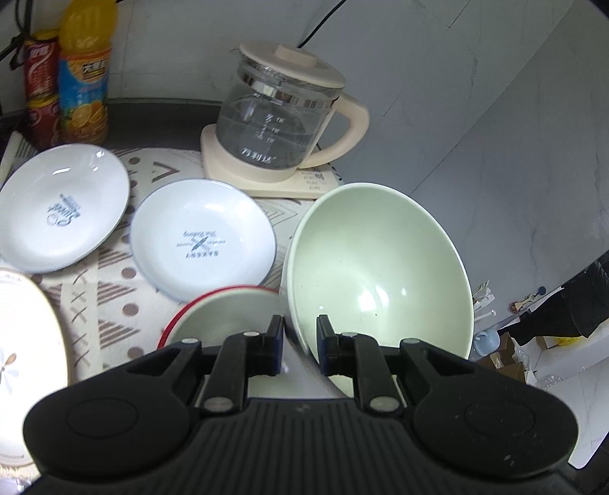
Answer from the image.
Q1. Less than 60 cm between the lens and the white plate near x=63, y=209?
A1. yes

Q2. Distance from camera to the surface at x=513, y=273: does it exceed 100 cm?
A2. no

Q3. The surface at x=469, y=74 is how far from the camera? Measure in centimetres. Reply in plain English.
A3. 53.6 cm, roughly.

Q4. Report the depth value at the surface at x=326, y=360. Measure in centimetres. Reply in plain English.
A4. Depth: 10.5 cm.

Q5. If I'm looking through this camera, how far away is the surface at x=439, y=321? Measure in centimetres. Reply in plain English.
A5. Around 19.3 cm.

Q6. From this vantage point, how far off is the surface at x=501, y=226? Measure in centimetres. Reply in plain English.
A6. Maybe 71.6 cm.

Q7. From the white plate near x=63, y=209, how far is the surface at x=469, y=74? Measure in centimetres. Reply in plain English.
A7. Close to 89.3 cm.

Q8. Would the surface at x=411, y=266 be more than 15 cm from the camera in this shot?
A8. yes

